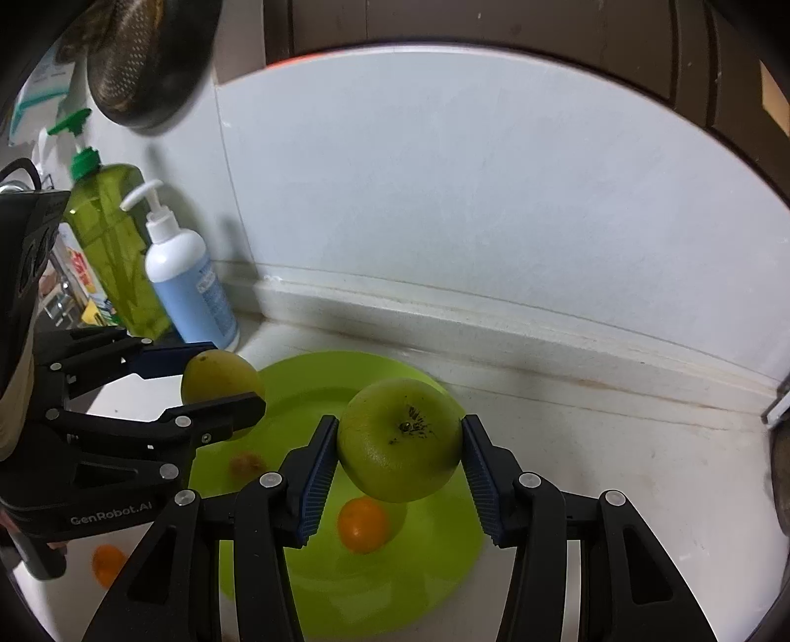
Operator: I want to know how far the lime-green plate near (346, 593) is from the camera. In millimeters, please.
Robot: 134 mm
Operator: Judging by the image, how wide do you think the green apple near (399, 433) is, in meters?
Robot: 0.043 m
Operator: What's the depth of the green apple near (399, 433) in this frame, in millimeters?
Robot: 96 mm
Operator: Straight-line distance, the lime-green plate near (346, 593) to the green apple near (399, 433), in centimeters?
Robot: 13.2 cm
